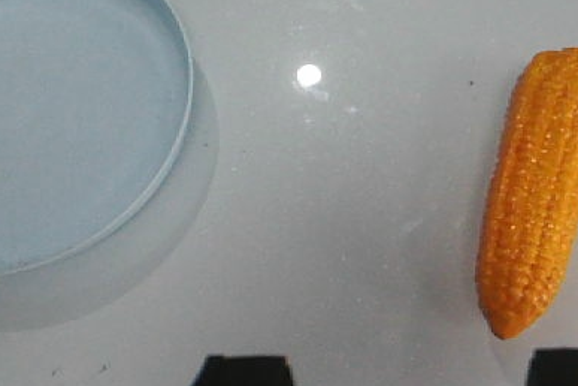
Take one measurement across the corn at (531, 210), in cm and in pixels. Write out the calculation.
Physical span ≈ 13.5 cm
Edges: (496, 336), (577, 48)
Span in pixels = √((577 - 496)² + (336 - 48)²) = 299 px
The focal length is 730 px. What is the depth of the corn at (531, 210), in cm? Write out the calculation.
Distance = focal length · physical span / span in pixels = 730 · 13.5 / 299 = 33.0 cm
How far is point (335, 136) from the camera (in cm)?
37.4
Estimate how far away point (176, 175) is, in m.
0.373
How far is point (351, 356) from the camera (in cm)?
33.5
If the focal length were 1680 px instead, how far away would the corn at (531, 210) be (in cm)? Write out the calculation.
Distance = focal length · physical span / span in pixels = 1680 · 13.5 / 299 = 75.9 cm
